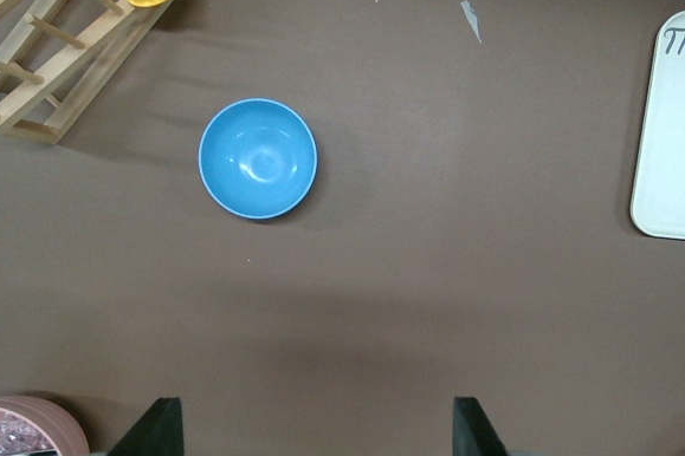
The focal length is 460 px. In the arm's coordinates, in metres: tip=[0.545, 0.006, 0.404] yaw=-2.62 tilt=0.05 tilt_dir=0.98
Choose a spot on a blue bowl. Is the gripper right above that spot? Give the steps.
Blue bowl: at (258, 155)
Where the gripper would land: (356, 247)
Gap right in the image ≈ -0.116 m
Gap up in the image ≈ 0.116 m
Image right, in the arm's axes = (cos(yaw), sin(yaw)) = (cos(-2.62), sin(-2.62)) = (-0.867, -0.498)
Image up, in the arm's axes = (-sin(yaw), cos(yaw)) = (0.498, -0.867)
Move = gap right × image right + gap up × image up = -0.116 × (-0.867, -0.498) + 0.116 × (0.498, -0.867) = (0.158, -0.043) m
New position = tip + move = (0.545, 0.006) + (0.158, -0.043) = (0.703, -0.037) m
Length of the move = √(0.158² + (-0.043)²) = 0.164 m
Lined up (within 0.02 m)? 0.164 ≥ 0.02, so no
